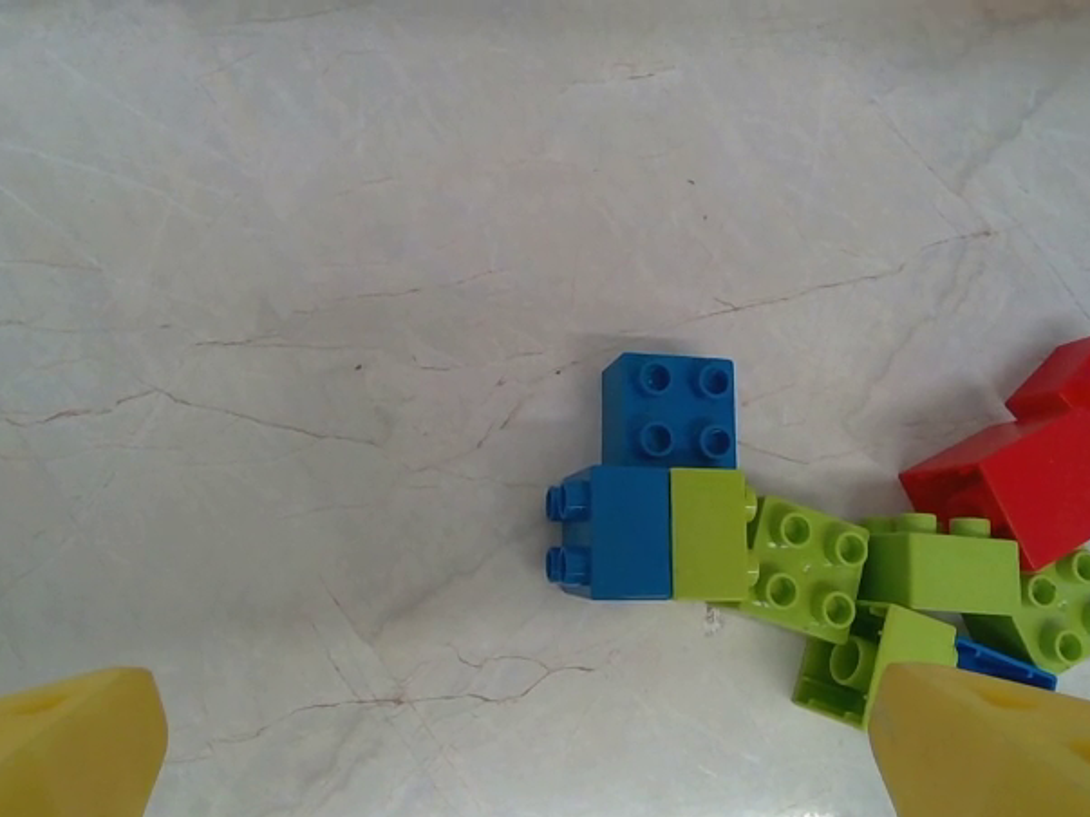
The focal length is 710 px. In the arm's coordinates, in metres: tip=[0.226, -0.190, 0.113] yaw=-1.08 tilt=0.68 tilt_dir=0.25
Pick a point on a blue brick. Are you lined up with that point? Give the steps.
Blue brick: at (667, 405)
Going straight down, the gripper lands at: (444, 643)
Offset right in the image ≈ 0.056 m
Offset up in the image ≈ 0.060 m
Image right, in the arm's axes = (cos(yaw), sin(yaw)) = (cos(-1.08), sin(-1.08)) = (0.471, -0.882)
Image up, in the arm's axes = (-sin(yaw), cos(yaw)) = (0.882, 0.471)
Move = offset right * image right + offset up * image up = 0.056 * (0.471, -0.882) + 0.060 * (0.882, 0.471) = (0.079, -0.021) m
New position = tip + move = (0.226, -0.190) + (0.079, -0.021) = (0.305, -0.211) m
Distance to move = sqrt(0.079^2 + (-0.021)^2) = 0.082 m
Lined up (within 0.02 m)? 0.082 >= 0.02, so no
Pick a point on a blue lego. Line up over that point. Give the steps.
Blue lego: at (611, 510)
Going straight down, the gripper lands at: (444, 643)
Offset right in the image ≈ 0.036 m
Offset up in the image ≈ 0.032 m
Image right, in the arm's axes = (cos(yaw), sin(yaw)) = (cos(-1.08), sin(-1.08)) = (0.471, -0.882)
Image up, in the arm's axes = (-sin(yaw), cos(yaw)) = (0.882, 0.471)
Move = offset right * image right + offset up * image up = 0.036 * (0.471, -0.882) + 0.032 * (0.882, 0.471) = (0.045, -0.017) m
New position = tip + move = (0.226, -0.190) + (0.045, -0.017) = (0.271, -0.207) m
Distance to move = sqrt(0.045^2 + (-0.017)^2) = 0.048 m
Lined up to begin with (within 0.02 m)? 0.048 >= 0.02, so no
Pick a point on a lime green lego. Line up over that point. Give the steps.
Lime green lego: at (711, 501)
Going straight down, the gripper lands at: (444, 643)
Offset right in the image ≈ 0.061 m
Offset up in the image ≈ 0.033 m
Image right, in the arm's axes = (cos(yaw), sin(yaw)) = (cos(-1.08), sin(-1.08)) = (0.471, -0.882)
Image up, in the arm's axes = (-sin(yaw), cos(yaw)) = (0.882, 0.471)
Move = offset right * image right + offset up * image up = 0.061 * (0.471, -0.882) + 0.033 * (0.882, 0.471) = (0.058, -0.038) m
New position = tip + move = (0.226, -0.190) + (0.058, -0.038) = (0.284, -0.228) m
Distance to move = sqrt(0.058^2 + (-0.038)^2) = 0.069 m
Lined up to begin with (within 0.02 m)? 0.069 >= 0.02, so no
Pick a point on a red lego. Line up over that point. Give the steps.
Red lego: at (1024, 474)
Going straight down, the gripper lands at: (444, 643)
Offset right in the image ≈ 0.150 m
Offset up in the image ≈ 0.041 m
Image right, in the arm's axes = (cos(yaw), sin(yaw)) = (cos(-1.08), sin(-1.08)) = (0.471, -0.882)
Image up, in the arm's axes = (-sin(yaw), cos(yaw)) = (0.882, 0.471)
Move = offset right * image right + offset up * image up = 0.150 * (0.471, -0.882) + 0.041 * (0.882, 0.471) = (0.107, -0.113) m
New position = tip + move = (0.226, -0.190) + (0.107, -0.113) = (0.333, -0.303) m
Distance to move = sqrt(0.107^2 + (-0.113)^2) = 0.156 m
Lined up to begin with (within 0.02 m)? 0.156 >= 0.02, so no
